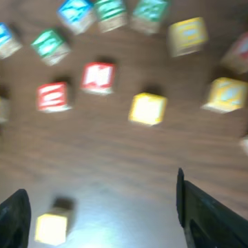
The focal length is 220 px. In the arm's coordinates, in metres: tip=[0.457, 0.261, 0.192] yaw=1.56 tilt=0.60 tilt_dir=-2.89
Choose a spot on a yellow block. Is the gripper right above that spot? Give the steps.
Yellow block: at (52, 227)
Going straight down, the gripper lands at: (124, 172)
Gap right in the image: about -0.084 m
Gap up in the image: about -0.065 m
Image right, in the arm's axes = (cos(yaw), sin(yaw)) = (cos(1.56), sin(1.56)) = (0.011, 1.000)
Image up, in the arm's axes = (-sin(yaw), cos(yaw)) = (-1.000, 0.011)
Move = gap right * image right + gap up * image up = -0.084 * (0.011, 1.000) + (-0.065) * (-1.000, 0.011) = (0.064, -0.085) m
Target = tip + move = (0.457, 0.261) + (0.064, -0.085) = (0.521, 0.176) m
Length of the move = sqrt(0.064^2 + (-0.085)^2) = 0.106 m
Lined up (within 0.02 m)? 0.106 >= 0.02, so no
